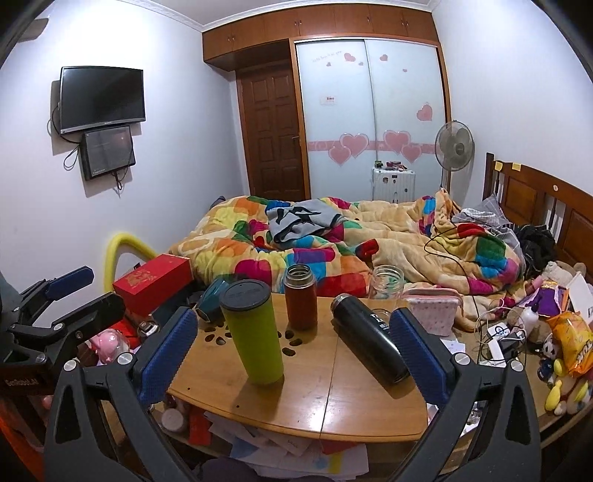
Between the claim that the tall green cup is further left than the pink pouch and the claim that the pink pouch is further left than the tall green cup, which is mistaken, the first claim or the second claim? the second claim
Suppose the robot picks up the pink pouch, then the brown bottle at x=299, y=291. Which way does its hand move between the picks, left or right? left
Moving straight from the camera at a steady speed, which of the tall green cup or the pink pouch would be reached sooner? the tall green cup
